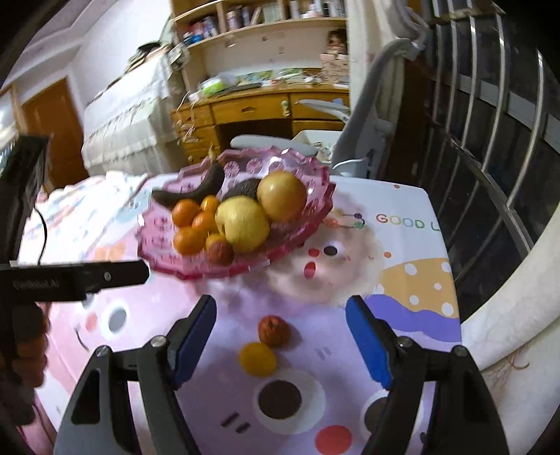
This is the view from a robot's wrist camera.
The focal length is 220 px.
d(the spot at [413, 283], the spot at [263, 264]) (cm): 18.2
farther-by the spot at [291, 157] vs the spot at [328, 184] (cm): 7.9
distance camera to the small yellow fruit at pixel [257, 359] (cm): 16.5
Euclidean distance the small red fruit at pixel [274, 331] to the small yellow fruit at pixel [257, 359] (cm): 3.1
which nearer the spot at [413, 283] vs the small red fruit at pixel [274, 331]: small red fruit at pixel [274, 331]
